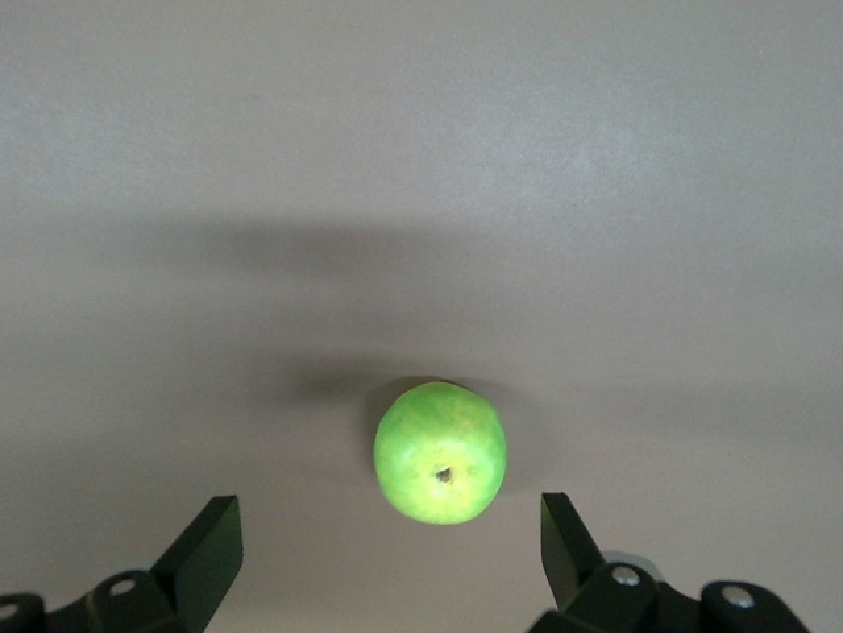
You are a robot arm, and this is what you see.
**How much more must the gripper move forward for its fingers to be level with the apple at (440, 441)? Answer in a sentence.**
The forward offset of the apple at (440, 441) from the gripper's fingertips along the gripper's pointing direction is 10.5 cm.

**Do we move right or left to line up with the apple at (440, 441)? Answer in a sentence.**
With the gripper as reference, the apple at (440, 441) sits to the right.

